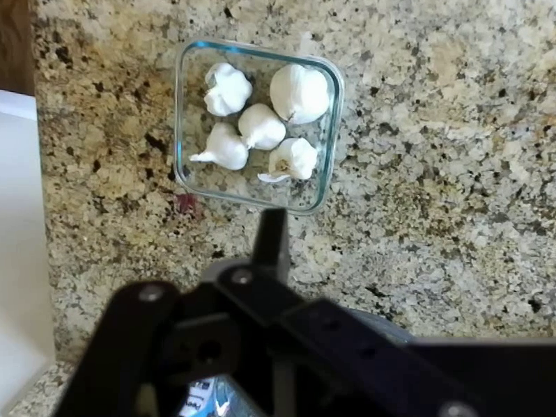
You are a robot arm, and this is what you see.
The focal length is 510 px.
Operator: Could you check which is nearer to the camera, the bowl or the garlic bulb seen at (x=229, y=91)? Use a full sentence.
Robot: Between the bowl and the garlic bulb seen at (x=229, y=91), the lens is nearest to the garlic bulb.
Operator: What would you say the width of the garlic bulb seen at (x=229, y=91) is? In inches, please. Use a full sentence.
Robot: The garlic bulb seen at (x=229, y=91) is approximately 1.7 in in width.
